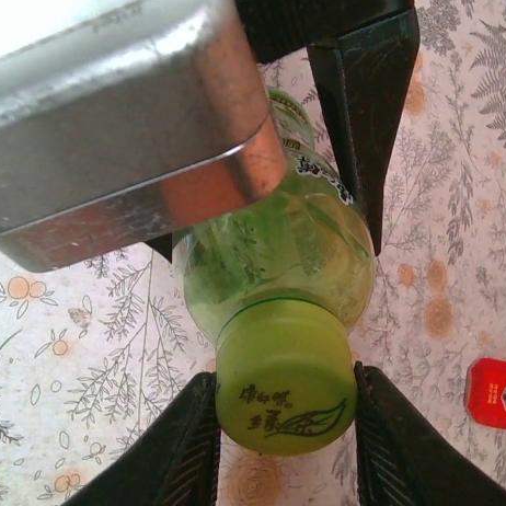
need to line up on the green cap at column 287, row 384, how much each way
(Unit: centimeters) A rough figure will do. Format: JSON Count right and down as positive. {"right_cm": 0, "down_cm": -1}
Aligning with the green bottle at column 275, row 273. Lateral correction? Vertical correction? (Unit: centimeters) A rough figure will do. Format: JSON Positive means right and down. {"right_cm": 0, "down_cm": -2}
Along the line the hand is pointing, how far ahead of the fingertips does the green bottle at column 275, row 273 lie? (Unit: centimeters) A rough figure will do. Format: JSON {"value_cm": 2}
